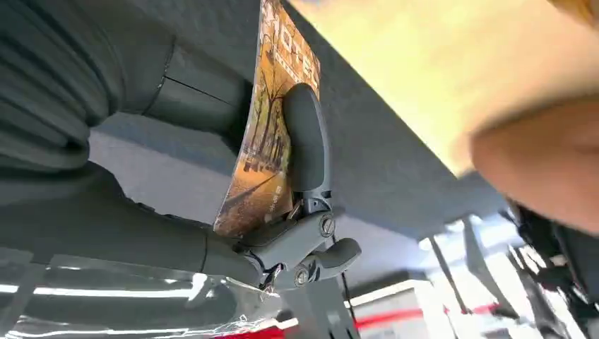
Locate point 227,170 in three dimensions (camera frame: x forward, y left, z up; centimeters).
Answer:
(174.0, 41.0, 0.7)

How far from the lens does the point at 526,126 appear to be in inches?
15.18

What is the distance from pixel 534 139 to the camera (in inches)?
14.43

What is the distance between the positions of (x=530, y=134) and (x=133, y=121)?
1358 millimetres

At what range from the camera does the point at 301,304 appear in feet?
3.39

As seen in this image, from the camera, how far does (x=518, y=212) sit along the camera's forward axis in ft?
5.67

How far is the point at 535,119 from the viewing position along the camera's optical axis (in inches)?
15.30

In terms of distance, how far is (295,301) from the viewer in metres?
1.06

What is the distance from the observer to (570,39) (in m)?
0.32

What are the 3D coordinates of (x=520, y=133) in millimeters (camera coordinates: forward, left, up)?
(385, -280, 49)

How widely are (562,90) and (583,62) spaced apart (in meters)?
0.04

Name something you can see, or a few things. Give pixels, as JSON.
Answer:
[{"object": "picture card", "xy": [272, 134]}]

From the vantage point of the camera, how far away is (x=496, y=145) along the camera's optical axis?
1.313 feet
